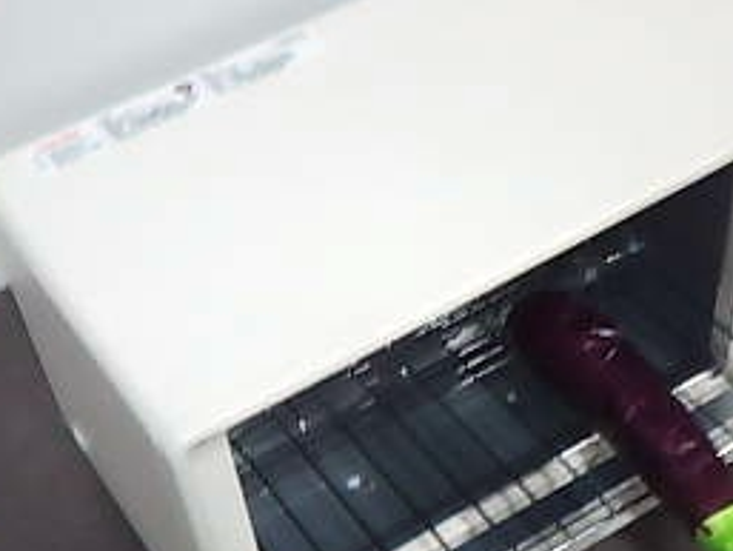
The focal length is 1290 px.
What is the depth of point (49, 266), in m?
0.531
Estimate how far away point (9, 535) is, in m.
0.707
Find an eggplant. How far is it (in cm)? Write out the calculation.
Pixel: (574, 346)
Endpoints: (626, 454), (680, 403)
Size in pixels = √((680 − 626)² + (454 − 403)²) = 74 px
Physical size ≈ 3.2 cm
Depth = focal length × physical size ÷ size in pixels = 1290 × 3.2 ÷ 74 = 55.8 cm
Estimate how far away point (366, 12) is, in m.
0.627
